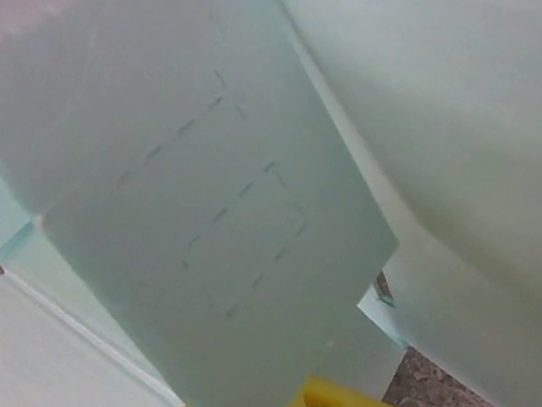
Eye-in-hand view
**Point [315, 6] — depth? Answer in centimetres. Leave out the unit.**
6

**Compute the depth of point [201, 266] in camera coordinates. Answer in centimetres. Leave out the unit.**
6

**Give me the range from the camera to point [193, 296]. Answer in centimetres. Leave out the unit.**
6

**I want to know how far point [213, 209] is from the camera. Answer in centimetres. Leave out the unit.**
6

